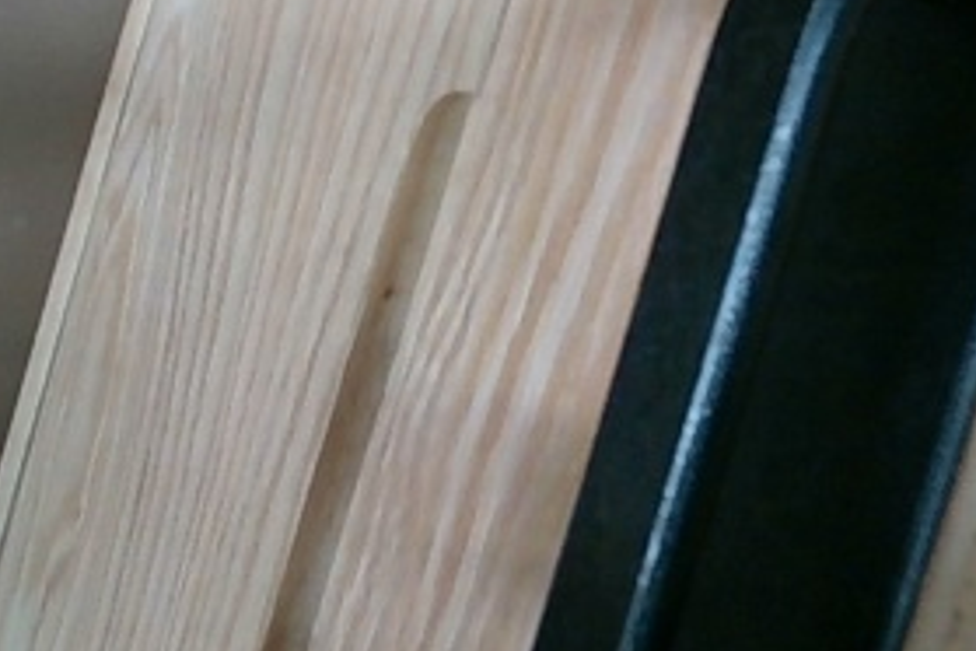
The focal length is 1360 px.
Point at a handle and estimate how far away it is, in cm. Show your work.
Position in the image: (781, 397)
Opposite edges: (621, 359), (956, 460)
Apparent size = √((956 − 621)² + (460 − 359)²) = 350 px
Real size ≈ 3.7 cm
Depth = focal length × real size / apparent size = 1360 × 3.7 / 350 = 14.4 cm
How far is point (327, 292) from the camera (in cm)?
24.9
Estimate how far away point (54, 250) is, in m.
0.358
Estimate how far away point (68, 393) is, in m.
0.338
